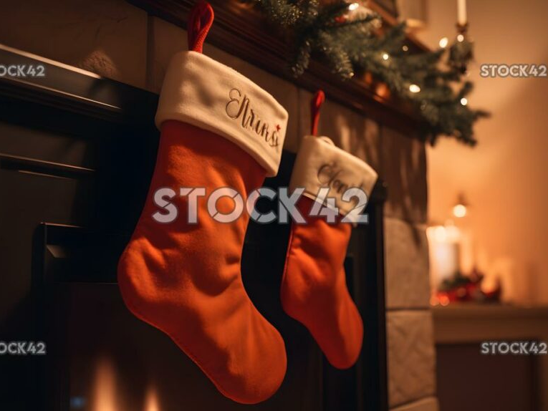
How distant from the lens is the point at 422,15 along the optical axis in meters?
2.02

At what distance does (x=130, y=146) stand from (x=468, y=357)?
175 cm

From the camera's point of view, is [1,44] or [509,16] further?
[509,16]

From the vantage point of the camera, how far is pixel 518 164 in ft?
9.71

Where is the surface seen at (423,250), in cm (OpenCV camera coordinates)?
(43, 13, 177)

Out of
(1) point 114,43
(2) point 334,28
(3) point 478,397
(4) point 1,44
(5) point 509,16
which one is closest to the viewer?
(4) point 1,44

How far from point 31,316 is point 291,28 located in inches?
26.8

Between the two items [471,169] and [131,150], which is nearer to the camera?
[131,150]

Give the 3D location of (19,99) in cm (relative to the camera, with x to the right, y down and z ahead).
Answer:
(-32, -13, 76)

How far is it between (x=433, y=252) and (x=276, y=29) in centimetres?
213

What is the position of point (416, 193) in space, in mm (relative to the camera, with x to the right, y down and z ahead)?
(412, -34, 1789)

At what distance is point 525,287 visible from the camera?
9.54ft

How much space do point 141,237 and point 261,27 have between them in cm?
50

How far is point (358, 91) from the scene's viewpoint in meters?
1.45

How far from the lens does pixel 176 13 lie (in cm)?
99

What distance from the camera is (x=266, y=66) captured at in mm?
1195

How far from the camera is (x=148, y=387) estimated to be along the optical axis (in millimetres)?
952

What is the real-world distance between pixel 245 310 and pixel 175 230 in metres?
0.18

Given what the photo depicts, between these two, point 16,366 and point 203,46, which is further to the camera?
point 203,46

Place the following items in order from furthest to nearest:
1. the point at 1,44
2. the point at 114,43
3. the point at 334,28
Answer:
the point at 334,28 → the point at 114,43 → the point at 1,44

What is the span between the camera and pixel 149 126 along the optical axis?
942 mm

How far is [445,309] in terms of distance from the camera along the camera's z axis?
2184mm

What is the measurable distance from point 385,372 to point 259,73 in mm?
765
